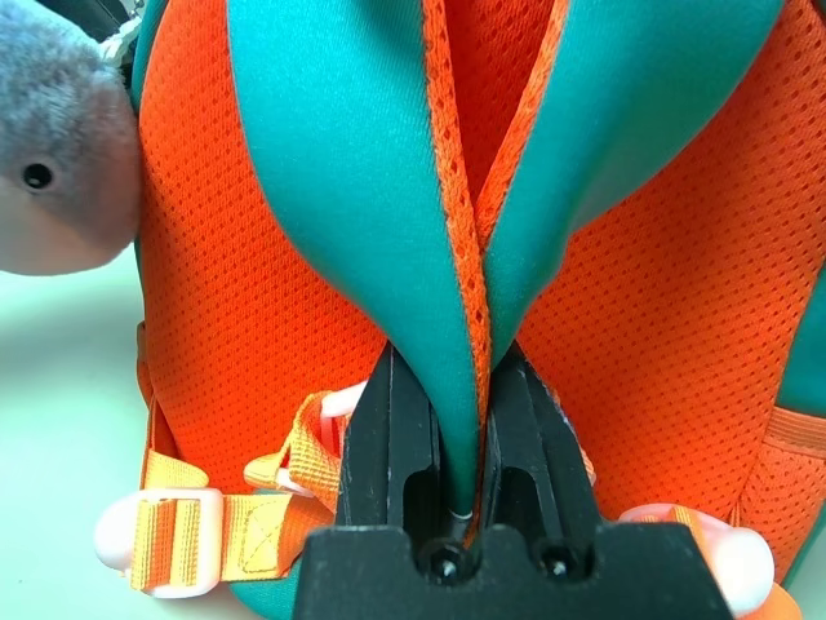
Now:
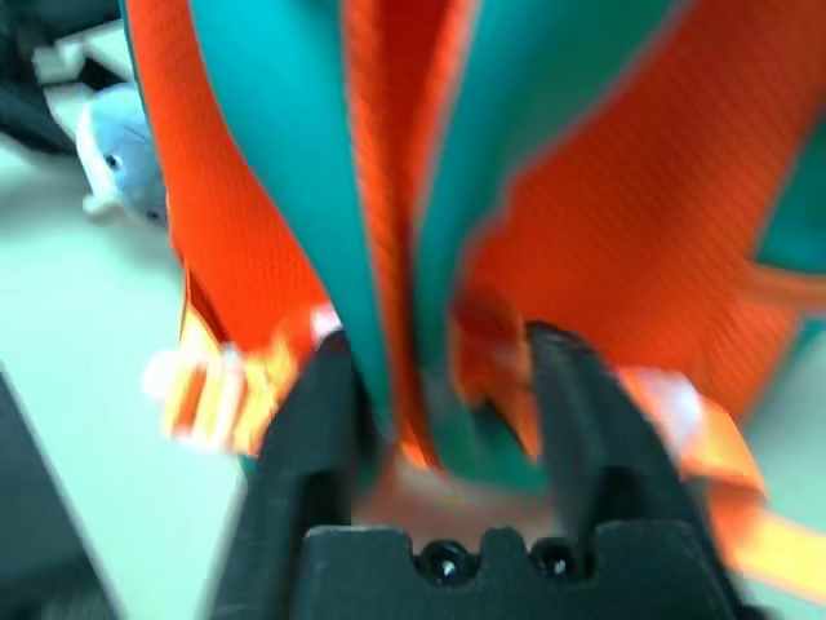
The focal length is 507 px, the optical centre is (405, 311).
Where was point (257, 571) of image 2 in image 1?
on the gripper
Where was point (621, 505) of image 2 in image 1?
on the gripper
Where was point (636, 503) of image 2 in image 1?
on the gripper
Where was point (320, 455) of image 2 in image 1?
on the gripper
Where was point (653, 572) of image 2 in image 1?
on the gripper
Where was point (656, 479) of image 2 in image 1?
on the gripper
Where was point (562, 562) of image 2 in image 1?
on the gripper
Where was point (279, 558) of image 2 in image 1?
on the gripper
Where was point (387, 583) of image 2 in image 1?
on the gripper
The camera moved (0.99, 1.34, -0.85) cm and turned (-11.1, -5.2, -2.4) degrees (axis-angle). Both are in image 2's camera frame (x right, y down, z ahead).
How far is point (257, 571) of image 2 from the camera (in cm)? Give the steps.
Same point in image 1: it moves with the camera, so can't triangulate
Depth ≈ 6.2 cm
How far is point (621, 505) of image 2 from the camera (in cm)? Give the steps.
Same point in image 1: it moves with the camera, so can't triangulate
Depth ≈ 7.4 cm
